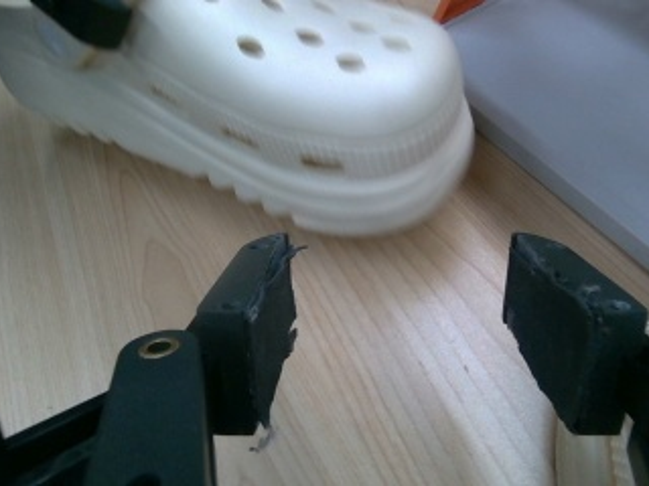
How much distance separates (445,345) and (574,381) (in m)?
0.11

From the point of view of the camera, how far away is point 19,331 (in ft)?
0.74

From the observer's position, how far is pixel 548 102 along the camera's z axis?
0.735 ft

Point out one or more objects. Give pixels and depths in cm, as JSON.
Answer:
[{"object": "clog", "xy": [240, 92], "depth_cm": 15.8}]

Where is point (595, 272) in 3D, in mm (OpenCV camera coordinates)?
(50, 5, 76)

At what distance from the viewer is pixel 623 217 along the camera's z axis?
0.18 m

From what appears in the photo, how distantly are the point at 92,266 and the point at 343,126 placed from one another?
0.16 meters

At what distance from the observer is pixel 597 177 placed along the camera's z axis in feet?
0.63

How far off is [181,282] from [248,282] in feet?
0.50

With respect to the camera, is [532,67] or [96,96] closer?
[96,96]

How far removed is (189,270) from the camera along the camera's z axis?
0.22 m

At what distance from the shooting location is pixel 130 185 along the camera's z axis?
10.35 inches

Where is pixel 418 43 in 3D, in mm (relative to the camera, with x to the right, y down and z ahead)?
(35, -75, 161)

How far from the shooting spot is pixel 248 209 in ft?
0.78

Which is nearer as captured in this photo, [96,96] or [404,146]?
[404,146]

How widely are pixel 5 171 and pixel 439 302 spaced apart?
277mm

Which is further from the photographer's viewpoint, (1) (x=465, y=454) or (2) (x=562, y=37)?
(2) (x=562, y=37)

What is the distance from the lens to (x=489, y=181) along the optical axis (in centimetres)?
21.5
